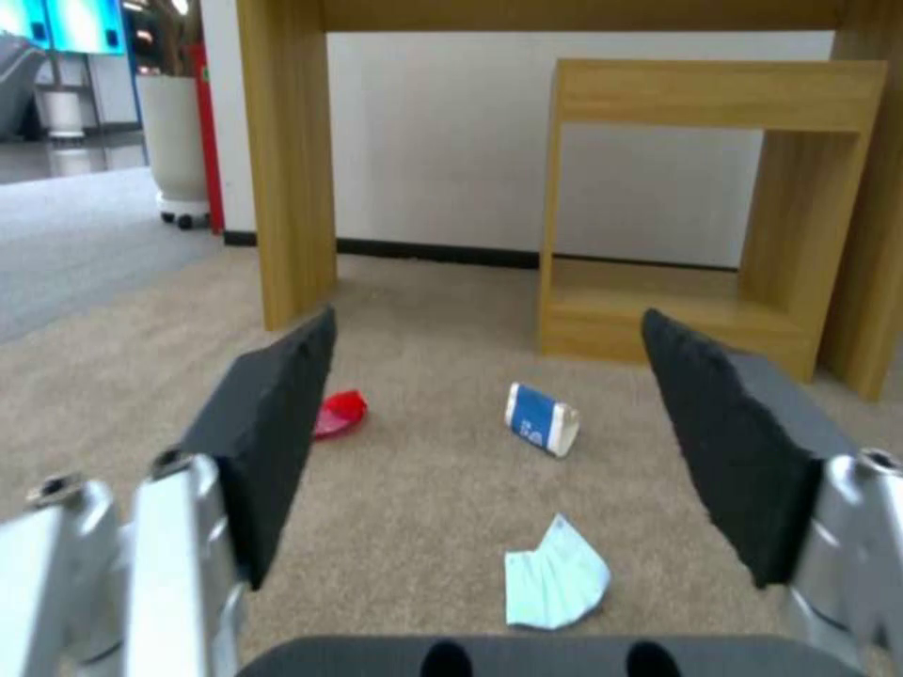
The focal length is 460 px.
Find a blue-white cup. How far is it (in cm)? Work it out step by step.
Pixel: (542, 420)
Endpoints: (506, 403), (576, 437)
Span in the image = √((576 − 506)² + (437 − 403)²) = 78 px
Actual span ≈ 12.6 cm
Depth = focal length × actual span ÷ span in the image = 460 × 12.6 ÷ 78 = 74.3 cm
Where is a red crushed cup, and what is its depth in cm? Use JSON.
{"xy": [339, 413], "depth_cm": 78.4}
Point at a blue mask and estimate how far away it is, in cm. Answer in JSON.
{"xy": [556, 580], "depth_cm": 52.4}
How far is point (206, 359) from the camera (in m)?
1.012
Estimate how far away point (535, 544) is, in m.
0.600
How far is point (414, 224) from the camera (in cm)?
167.5
